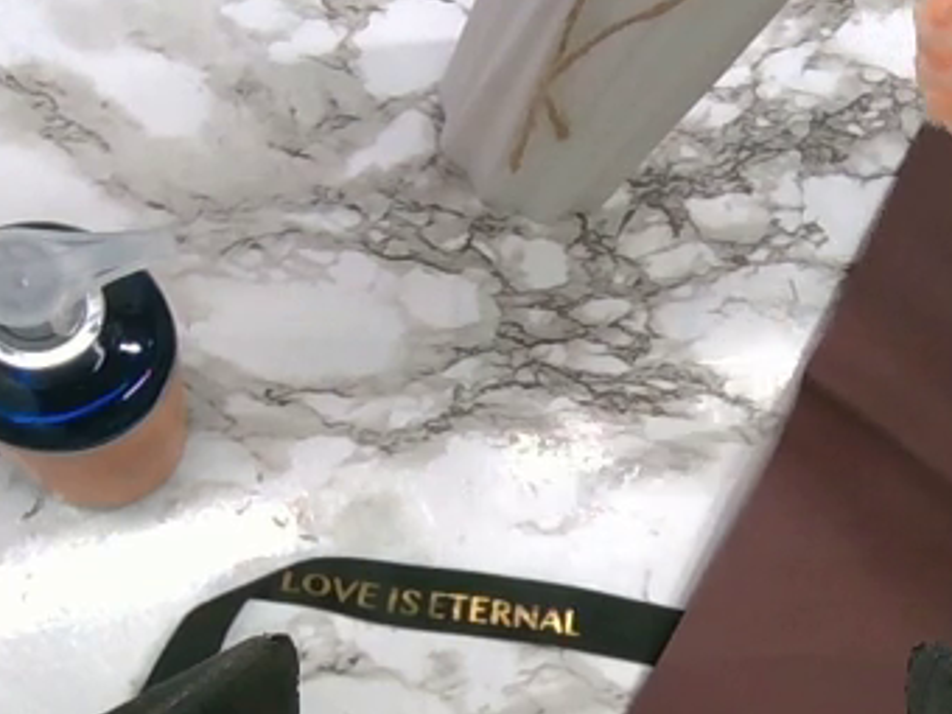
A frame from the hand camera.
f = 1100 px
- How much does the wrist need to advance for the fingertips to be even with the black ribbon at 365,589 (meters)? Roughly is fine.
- 0.16 meters.
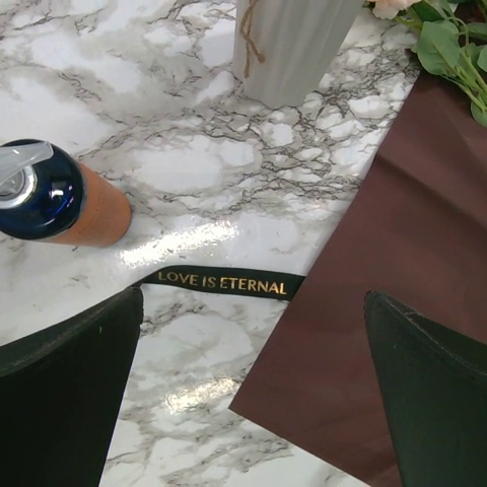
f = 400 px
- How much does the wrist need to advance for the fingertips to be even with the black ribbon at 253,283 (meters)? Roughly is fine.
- 0.13 meters.
